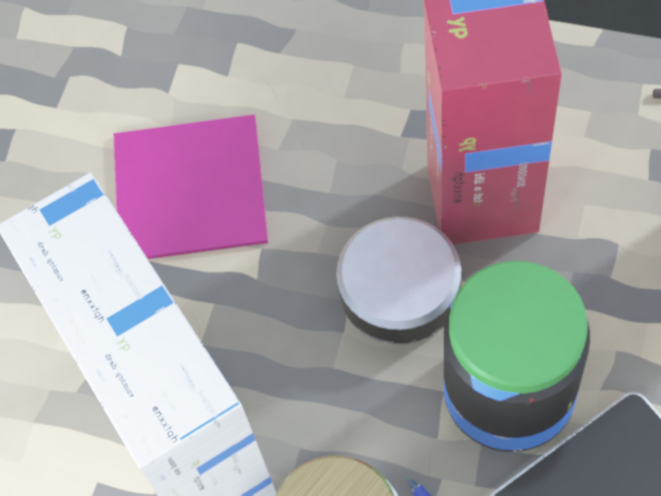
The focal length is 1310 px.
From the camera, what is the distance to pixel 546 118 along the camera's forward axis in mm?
800

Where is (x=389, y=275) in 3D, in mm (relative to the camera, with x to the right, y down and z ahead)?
(40, 18, 892)

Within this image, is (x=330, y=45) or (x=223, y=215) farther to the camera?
(x=330, y=45)

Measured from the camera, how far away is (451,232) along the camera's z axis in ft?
3.018

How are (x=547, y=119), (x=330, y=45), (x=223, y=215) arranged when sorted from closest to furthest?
(x=547, y=119), (x=223, y=215), (x=330, y=45)

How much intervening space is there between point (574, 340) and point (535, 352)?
2.5 cm

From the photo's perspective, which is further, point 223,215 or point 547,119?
point 223,215

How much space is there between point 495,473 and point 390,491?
0.148m

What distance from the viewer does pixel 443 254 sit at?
0.896m

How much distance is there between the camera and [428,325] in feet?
2.897

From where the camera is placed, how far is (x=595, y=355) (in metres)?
0.891

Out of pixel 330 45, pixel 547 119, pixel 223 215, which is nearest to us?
pixel 547 119

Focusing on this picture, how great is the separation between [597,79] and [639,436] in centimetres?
28.4

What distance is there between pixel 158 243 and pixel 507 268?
0.278 meters

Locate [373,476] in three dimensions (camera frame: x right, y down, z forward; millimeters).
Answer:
(24, 128, 736)

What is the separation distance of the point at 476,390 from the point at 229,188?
0.276 m

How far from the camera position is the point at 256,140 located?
98.3 cm

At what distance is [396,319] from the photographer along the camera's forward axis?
87.6 cm

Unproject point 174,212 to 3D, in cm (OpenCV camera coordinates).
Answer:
(-11.4, -2.6, 96.1)

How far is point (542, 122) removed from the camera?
804 millimetres

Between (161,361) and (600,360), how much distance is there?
343mm

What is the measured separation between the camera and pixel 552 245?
0.931 meters
